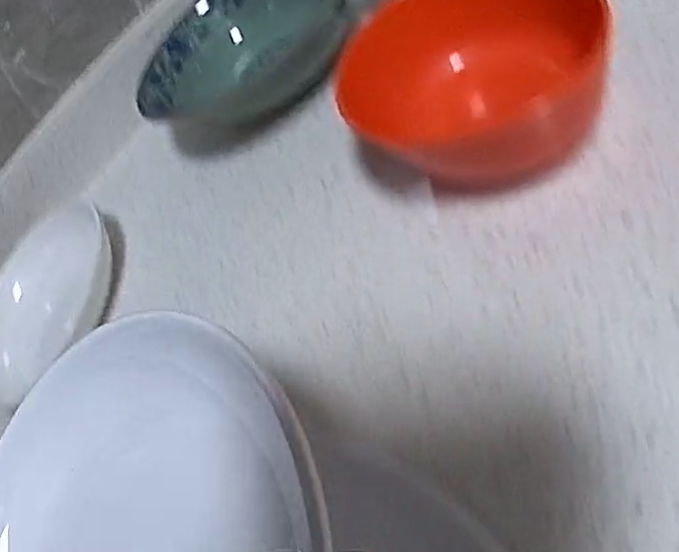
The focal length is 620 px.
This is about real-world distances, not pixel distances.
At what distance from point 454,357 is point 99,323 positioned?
0.25 metres

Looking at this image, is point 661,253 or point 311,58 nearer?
point 661,253

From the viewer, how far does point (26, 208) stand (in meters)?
0.47

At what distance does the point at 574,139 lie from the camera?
0.812 feet

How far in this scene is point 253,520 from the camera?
16.5cm

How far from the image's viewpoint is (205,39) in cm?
42.0

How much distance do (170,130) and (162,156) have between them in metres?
0.02

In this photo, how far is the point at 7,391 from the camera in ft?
1.39

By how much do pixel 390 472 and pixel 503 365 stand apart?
62 mm

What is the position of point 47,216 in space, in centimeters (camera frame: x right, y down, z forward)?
(-24.4, -5.9, 48.4)

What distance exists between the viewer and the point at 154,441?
0.20 m

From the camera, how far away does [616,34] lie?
0.28m

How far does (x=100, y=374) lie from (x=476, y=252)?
16.3 cm

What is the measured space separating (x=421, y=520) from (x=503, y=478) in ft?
0.11

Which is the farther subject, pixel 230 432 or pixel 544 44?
pixel 544 44

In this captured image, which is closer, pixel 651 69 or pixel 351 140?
pixel 651 69

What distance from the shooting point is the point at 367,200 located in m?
0.31

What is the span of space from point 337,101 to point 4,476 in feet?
0.68

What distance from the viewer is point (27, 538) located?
20.4 cm

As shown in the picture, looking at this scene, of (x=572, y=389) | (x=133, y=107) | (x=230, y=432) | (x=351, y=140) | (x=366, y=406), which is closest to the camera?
(x=230, y=432)

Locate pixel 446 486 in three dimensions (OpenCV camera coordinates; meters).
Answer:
(0.042, 0.080, 0.227)

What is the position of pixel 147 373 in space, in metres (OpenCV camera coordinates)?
(-0.065, 0.032, 0.200)

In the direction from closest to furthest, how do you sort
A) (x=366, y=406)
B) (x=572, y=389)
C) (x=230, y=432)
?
1. (x=230, y=432)
2. (x=572, y=389)
3. (x=366, y=406)
